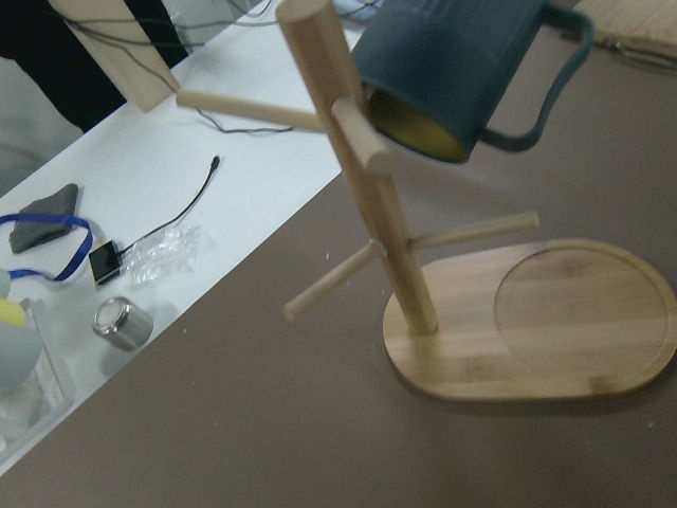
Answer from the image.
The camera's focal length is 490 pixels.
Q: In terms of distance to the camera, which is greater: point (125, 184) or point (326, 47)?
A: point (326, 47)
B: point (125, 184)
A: B
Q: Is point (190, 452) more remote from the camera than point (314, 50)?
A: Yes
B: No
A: A
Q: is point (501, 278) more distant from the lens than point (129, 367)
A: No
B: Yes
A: A
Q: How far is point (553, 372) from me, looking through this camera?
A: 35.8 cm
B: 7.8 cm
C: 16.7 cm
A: A
